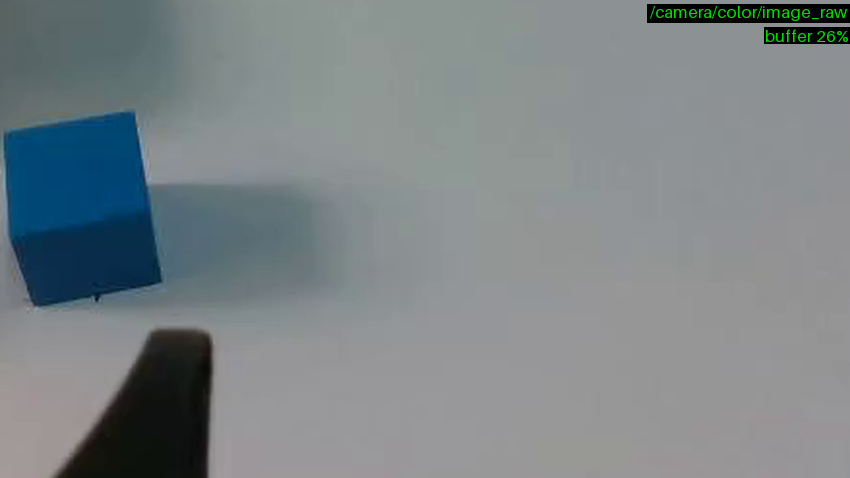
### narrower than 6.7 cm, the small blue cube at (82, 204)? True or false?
True.

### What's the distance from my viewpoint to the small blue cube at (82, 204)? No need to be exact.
42 cm.

